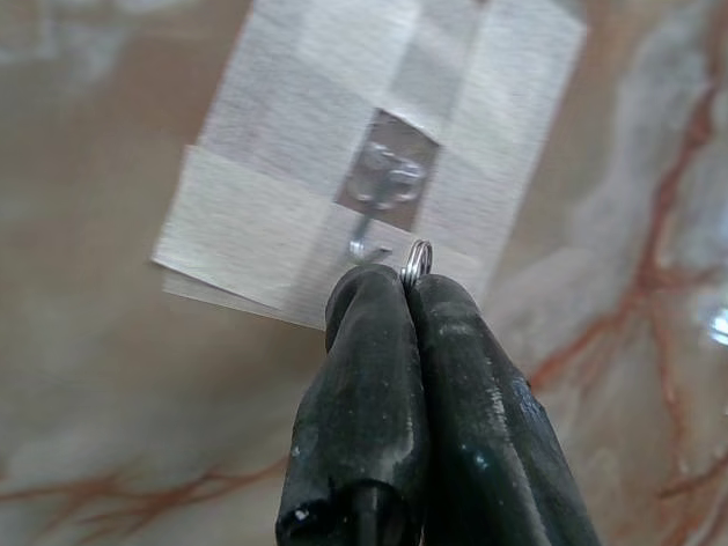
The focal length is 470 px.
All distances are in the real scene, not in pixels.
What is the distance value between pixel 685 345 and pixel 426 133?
0.178 meters

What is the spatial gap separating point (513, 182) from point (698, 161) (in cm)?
9.3

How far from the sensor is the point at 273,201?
0.112 meters

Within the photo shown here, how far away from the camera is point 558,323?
17.4 cm

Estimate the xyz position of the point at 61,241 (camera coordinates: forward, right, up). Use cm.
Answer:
(9.6, -6.4, 0.7)

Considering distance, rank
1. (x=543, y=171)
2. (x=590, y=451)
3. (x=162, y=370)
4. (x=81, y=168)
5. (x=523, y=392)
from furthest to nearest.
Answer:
1. (x=590, y=451)
2. (x=543, y=171)
3. (x=162, y=370)
4. (x=81, y=168)
5. (x=523, y=392)

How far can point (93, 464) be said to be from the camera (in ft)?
0.389

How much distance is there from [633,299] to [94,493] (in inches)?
7.83

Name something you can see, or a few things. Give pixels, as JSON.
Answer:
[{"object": "key ring", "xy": [416, 258]}]

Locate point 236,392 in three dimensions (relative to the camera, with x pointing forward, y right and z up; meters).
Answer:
(0.128, -0.036, -0.033)

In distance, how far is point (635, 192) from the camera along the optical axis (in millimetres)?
169

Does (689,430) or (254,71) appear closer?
(254,71)

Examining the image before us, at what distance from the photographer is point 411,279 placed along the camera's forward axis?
119 mm

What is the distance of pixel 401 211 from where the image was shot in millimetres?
128

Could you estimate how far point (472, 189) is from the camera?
135mm

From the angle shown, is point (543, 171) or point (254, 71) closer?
point (254, 71)

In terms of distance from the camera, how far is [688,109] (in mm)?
163
